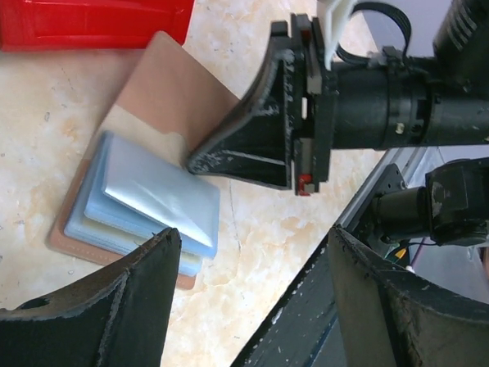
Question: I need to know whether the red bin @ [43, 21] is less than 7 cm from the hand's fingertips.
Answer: no

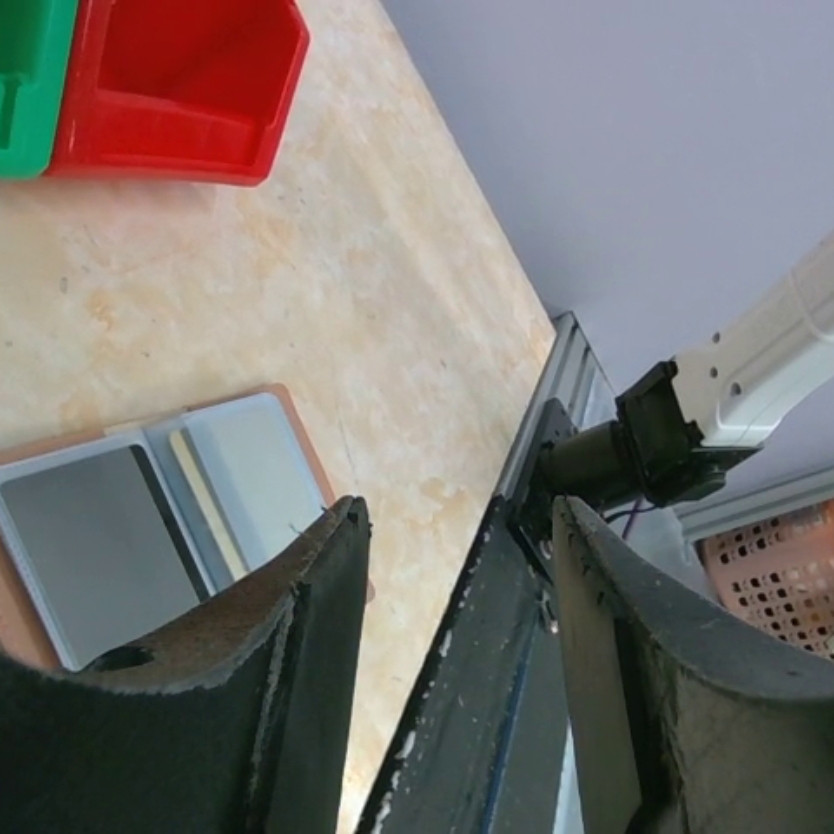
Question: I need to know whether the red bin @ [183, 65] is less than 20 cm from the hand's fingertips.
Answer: no

